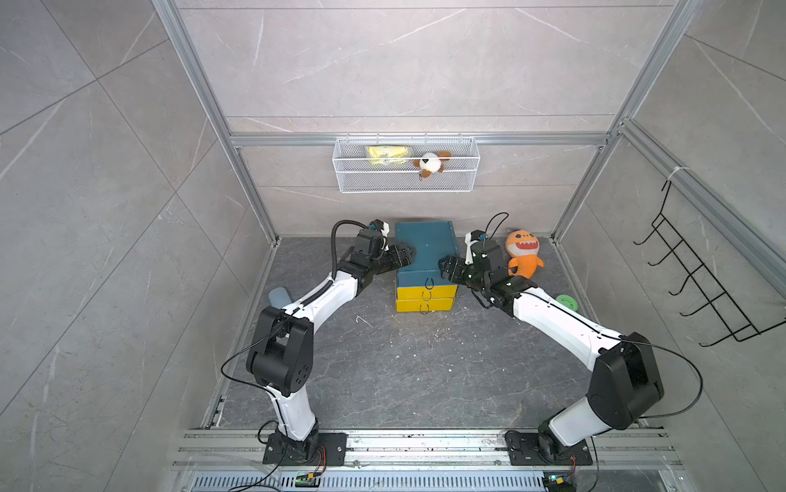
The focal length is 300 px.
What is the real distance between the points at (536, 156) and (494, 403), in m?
0.79
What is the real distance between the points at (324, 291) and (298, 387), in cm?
17.4
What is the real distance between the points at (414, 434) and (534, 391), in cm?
36.1
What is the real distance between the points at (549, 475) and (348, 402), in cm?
53.7
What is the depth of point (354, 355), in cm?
91.8
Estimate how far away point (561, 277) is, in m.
1.11
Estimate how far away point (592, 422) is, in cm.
53.0
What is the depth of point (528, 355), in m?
0.92
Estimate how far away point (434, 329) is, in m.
0.97
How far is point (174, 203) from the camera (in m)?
0.73
